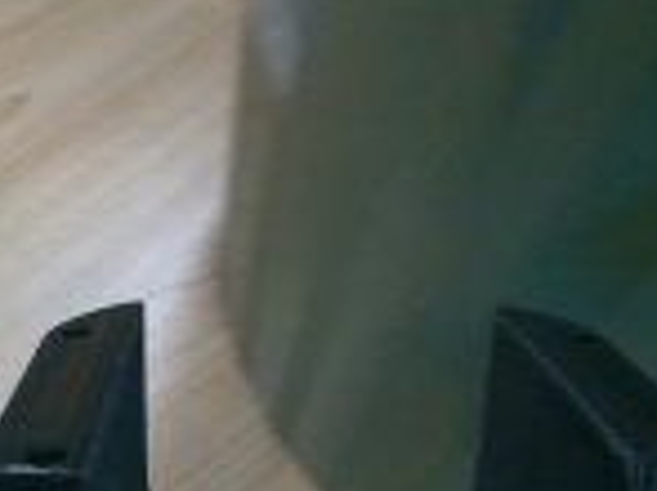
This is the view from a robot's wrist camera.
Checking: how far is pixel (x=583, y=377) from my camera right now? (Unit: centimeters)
approx. 8.9 centimeters
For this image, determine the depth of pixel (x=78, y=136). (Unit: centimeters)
approx. 22.7 centimeters
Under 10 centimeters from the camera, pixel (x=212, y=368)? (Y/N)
N
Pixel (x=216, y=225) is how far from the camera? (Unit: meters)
approx. 0.221 meters
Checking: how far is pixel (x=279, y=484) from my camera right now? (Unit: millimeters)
approx. 188 millimeters
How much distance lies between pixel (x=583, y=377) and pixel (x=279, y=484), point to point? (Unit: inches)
approx. 4.3 inches
